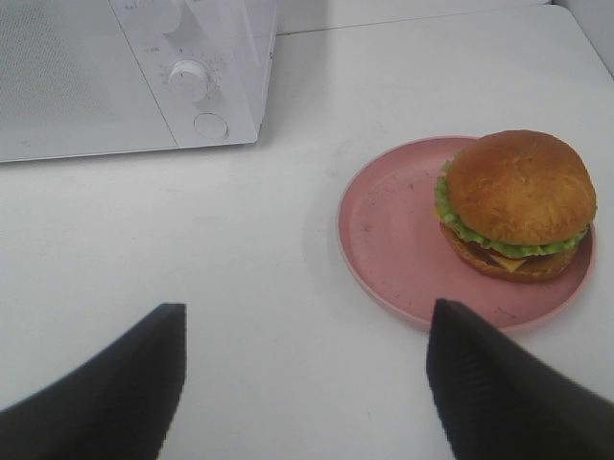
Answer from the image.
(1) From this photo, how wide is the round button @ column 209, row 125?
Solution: approx. 0.035 m
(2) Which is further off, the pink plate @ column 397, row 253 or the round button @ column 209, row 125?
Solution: the round button
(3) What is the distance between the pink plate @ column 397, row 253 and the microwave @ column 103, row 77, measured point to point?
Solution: approx. 0.328 m
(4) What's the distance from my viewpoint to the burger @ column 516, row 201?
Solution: approx. 0.335 m
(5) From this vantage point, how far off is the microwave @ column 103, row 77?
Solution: approx. 0.470 m
